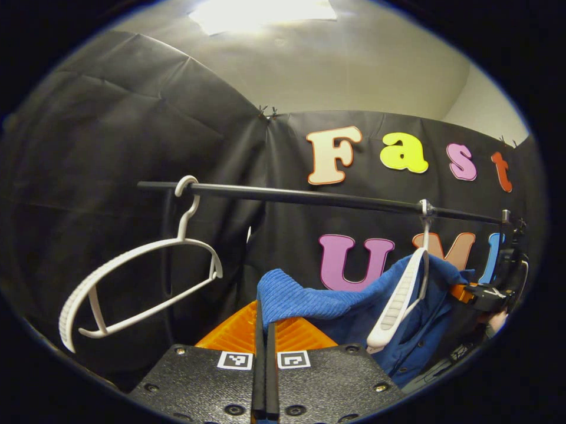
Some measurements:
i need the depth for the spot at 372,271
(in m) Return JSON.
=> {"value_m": 0.669}
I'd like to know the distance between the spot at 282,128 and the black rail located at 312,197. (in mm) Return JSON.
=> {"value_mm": 1014}
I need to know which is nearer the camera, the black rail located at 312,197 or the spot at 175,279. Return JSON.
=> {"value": "black rail located at 312,197"}
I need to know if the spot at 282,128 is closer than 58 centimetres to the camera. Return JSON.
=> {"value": false}
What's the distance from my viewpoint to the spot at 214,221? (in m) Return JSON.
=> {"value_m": 0.655}
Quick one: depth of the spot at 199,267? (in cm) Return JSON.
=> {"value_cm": 57.8}
